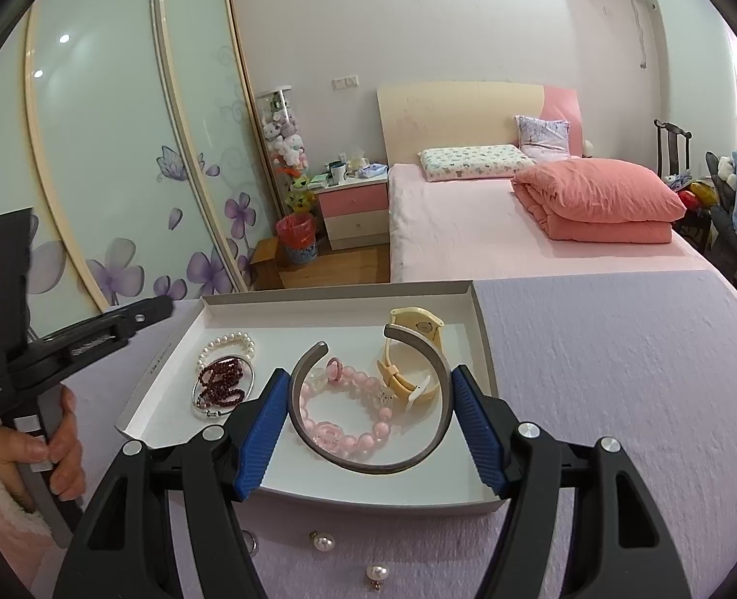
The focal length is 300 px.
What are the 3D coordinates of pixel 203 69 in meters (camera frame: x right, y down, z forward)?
(-0.952, -1.313, 1.136)

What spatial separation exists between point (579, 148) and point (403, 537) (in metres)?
2.429

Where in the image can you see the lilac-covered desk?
(615, 369)

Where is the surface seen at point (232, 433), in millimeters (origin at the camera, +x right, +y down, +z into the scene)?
(-40, 40, 77)

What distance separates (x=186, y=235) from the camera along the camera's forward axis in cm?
120.5

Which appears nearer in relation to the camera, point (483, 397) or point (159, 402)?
point (483, 397)

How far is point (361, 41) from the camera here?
1430mm

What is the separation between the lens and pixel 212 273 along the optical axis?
1.407m

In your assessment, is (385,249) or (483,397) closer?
(483,397)

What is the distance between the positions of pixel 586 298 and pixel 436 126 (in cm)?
184.4

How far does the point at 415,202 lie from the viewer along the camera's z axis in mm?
1341

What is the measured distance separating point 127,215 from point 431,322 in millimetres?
1197

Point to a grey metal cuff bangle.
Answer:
[367,464]

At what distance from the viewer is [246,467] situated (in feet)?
0.220

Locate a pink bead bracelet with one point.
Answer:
(352, 417)

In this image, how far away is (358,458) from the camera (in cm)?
19.2

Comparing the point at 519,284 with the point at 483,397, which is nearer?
the point at 483,397

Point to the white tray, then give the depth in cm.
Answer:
(478,330), 24.6 cm

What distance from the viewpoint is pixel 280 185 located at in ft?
6.296

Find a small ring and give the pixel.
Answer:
(250, 544)

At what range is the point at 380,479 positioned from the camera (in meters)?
0.177

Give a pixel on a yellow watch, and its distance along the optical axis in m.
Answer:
[411,364], 0.255 m

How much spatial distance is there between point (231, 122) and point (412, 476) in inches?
79.35
